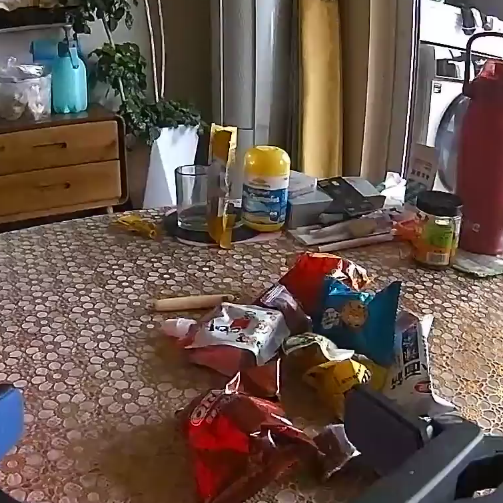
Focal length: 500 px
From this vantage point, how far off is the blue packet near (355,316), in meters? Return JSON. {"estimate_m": 0.38}
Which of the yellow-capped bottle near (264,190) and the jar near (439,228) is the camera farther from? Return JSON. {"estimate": "yellow-capped bottle"}
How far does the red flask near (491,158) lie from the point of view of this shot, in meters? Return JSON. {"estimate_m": 0.56}
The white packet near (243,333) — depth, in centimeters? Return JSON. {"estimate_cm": 40}
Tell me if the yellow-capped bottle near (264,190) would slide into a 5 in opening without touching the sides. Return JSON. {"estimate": true}
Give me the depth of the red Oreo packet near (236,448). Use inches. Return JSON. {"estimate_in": 11}
